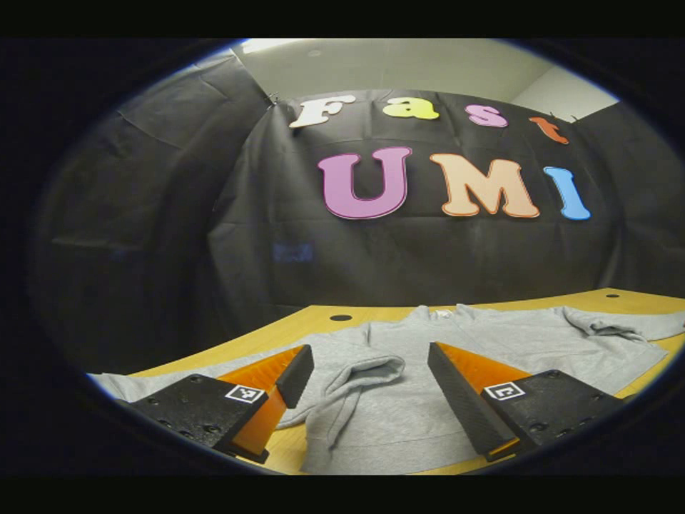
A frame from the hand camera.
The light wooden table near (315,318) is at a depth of 55 cm.
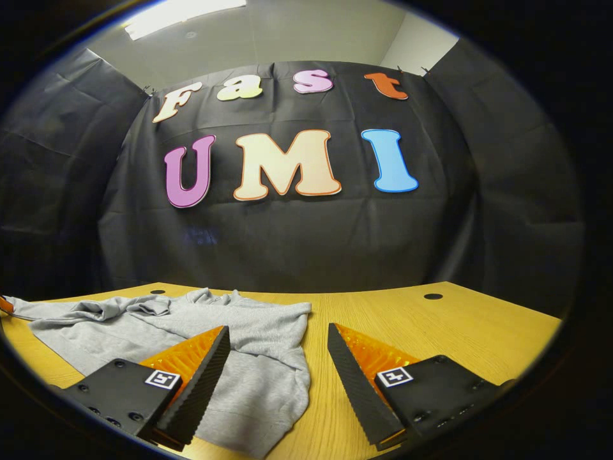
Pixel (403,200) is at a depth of 64 cm.
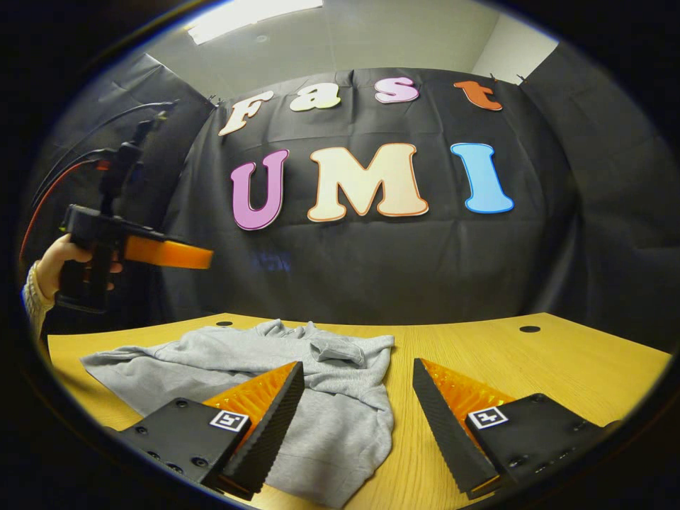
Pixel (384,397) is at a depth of 22 cm.
